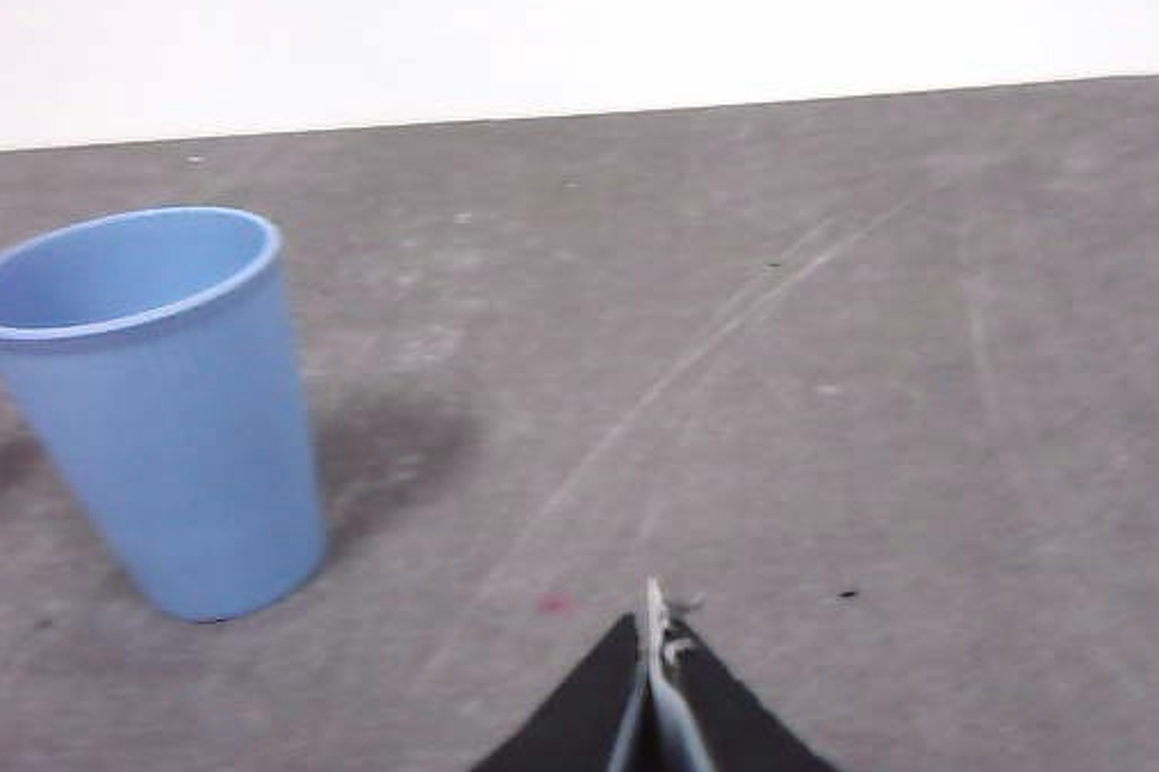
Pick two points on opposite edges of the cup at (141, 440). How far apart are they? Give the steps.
True size ≈ 12.0 cm
Opposite edges: (106, 218), (168, 612)
Apparent size = sqrt((168 - 106)^2 + (612 - 218)^2) = 399 px
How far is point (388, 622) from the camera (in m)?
0.310
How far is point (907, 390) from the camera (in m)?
0.401
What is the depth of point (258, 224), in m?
0.301
